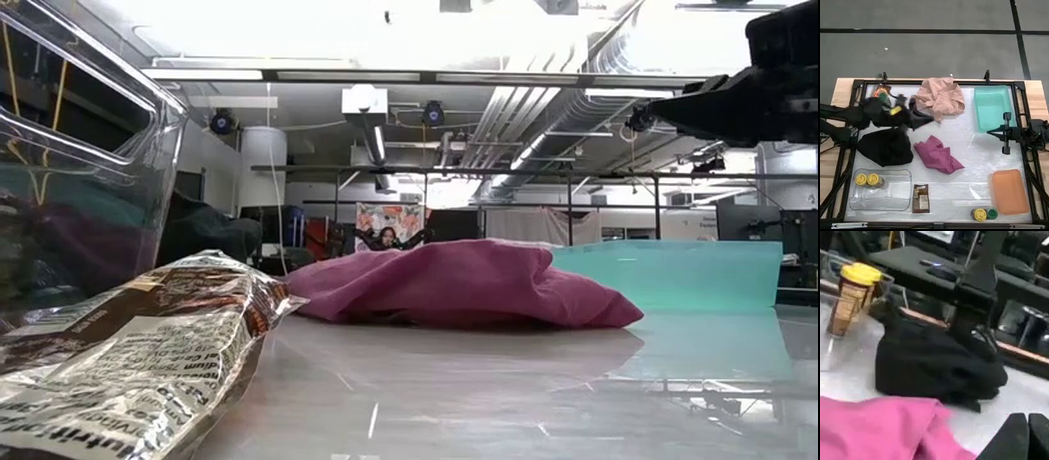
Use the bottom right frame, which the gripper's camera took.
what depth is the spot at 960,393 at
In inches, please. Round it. approximately 20 in
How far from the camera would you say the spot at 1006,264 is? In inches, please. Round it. approximately 47 in
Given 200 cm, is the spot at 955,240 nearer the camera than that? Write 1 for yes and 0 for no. 0
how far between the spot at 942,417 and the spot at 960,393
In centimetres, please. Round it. approximately 11 cm
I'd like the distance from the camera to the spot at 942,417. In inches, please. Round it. approximately 16 in
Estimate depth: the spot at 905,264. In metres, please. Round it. approximately 1.10 m
